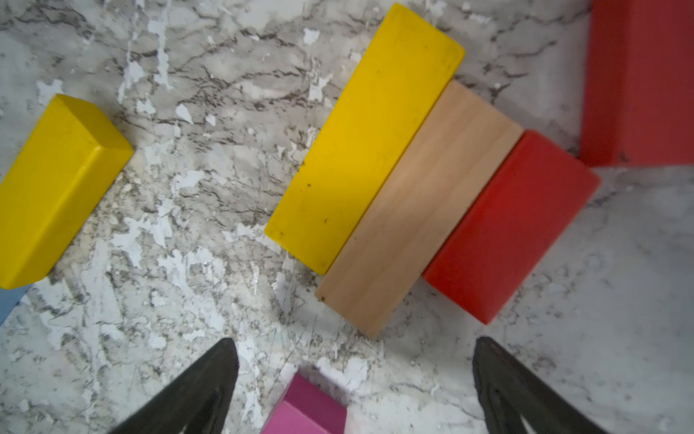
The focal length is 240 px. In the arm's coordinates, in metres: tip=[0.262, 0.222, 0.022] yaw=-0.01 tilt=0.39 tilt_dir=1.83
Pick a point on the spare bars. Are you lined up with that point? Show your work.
Spare bars: at (416, 210)
Going straight down, the gripper lands at: (354, 329)
Gap right in the picture ≈ 0.024 m
Gap up in the picture ≈ 0.053 m
Picture right, in the arm's axes = (cos(yaw), sin(yaw)) = (cos(-0.01), sin(-0.01)) = (1.000, -0.010)
Picture up, in the arm's axes = (-sin(yaw), cos(yaw)) = (0.010, 1.000)
Move = gap right * picture right + gap up * picture up = 0.024 * (1.000, -0.010) + 0.053 * (0.010, 1.000) = (0.025, 0.053) m
New position = tip + move = (0.262, 0.222) + (0.025, 0.053) = (0.287, 0.275) m
Length of the move = sqrt(0.025^2 + 0.053^2) = 0.059 m
Lined up (within 0.02 m)? 0.059 >= 0.02, so no
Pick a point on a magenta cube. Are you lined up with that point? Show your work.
Magenta cube: at (306, 407)
Going straight down, the gripper lands at: (354, 329)
Gap right in the picture ≈ -0.020 m
Gap up in the picture ≈ -0.028 m
Picture right, in the arm's axes = (cos(yaw), sin(yaw)) = (cos(-0.01), sin(-0.01)) = (1.000, -0.010)
Picture up, in the arm's axes = (-sin(yaw), cos(yaw)) = (0.010, 1.000)
Move = gap right * picture right + gap up * picture up = -0.020 * (1.000, -0.010) + (-0.028) * (0.010, 1.000) = (-0.020, -0.028) m
New position = tip + move = (0.262, 0.222) + (-0.020, -0.028) = (0.242, 0.194) m
Length of the move = sqrt((-0.020)^2 + (-0.028)^2) = 0.034 m
Lined up (within 0.02 m)? 0.034 >= 0.02, so no
